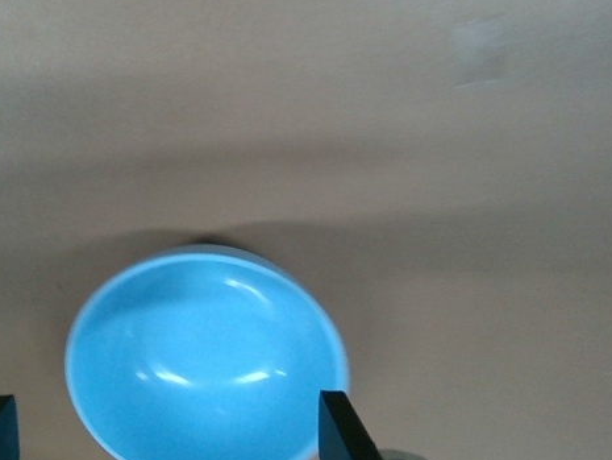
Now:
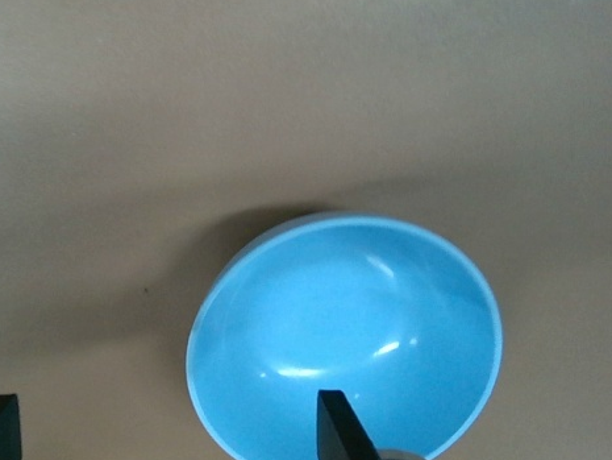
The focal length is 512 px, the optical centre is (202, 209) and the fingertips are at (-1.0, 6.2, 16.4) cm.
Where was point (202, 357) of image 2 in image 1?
[85, 346]
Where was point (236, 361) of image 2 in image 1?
[120, 358]
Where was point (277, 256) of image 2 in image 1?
[171, 273]
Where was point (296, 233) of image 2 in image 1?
[188, 258]
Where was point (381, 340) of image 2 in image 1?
[252, 366]
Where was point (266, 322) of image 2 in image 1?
[154, 329]
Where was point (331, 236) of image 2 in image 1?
[218, 267]
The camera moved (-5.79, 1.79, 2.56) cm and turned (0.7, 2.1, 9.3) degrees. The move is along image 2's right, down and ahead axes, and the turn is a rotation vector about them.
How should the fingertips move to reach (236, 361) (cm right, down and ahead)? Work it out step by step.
Same point in image 1: (120, 358)
Lens distortion: small
Corrected for the turn = (120, 358) rotated by (-0.7, -2.1, -9.3) degrees = (126, 379)
Parallax in x = 126 − 236 = -110 px
Pixels from centre = 126 − 202 = -76 px
Depth = (focal length × move right − pixels from centre × move ahead) ÷ parallax = (512 × (-5.79) − (-76) × 2.56) ÷ (-110) = (-2964.48 − (-194.56)) ÷ (-110) = -2769.92 ÷ (-110) = 25.2 cm
Right of the camera = (x − centre x) × depth ÷ focal length = (236 − 202) × 25.2 ÷ 512 = 1.7 cm
Down from the camera = (y − centre y) × depth ÷ focal length = (361 − 209) × 25.2 ÷ 512 = 7.5 cm
Offset = (right, down, depth) − fingertips = (1.7, 7.5, 25.2) − (-1.0, 6.2, 16.4) = (2.7, 1.3, 8.8) cm
Between the fingers? no
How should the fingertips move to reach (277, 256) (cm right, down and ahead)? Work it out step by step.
Same point in image 1: (171, 273)
Lens distortion: small
Corrected for the turn = (171, 273) rotated by (-0.7, -2.1, -9.3) degrees = (163, 285)
Parallax in x = 163 − 277 = -114 px
Pixels from centre = 163 − 202 = -39 px
Depth = (focal length × move right − pixels from centre × move ahead) ÷ parallax = (512 × (-5.79) − (-39) × 2.56) ÷ (-114) = (-2964.48 − (-99.84)) ÷ (-114) = -2864.64 ÷ (-114) = 25.1 cm
Right of the camera = (x − centre x) × depth ÷ focal length = (277 − 202) × 25.1 ÷ 512 = 3.7 cm
Down from the camera = (y − centre y) × depth ÷ focal length = (256 − 209) × 25.1 ÷ 512 = 2.3 cm
Offset = (right, down, depth) − fingertips = (3.7, 2.3, 25.1) − (-1.0, 6.2, 16.4) = (4.7, -3.9, 8.7) cm
Between the fingers? no
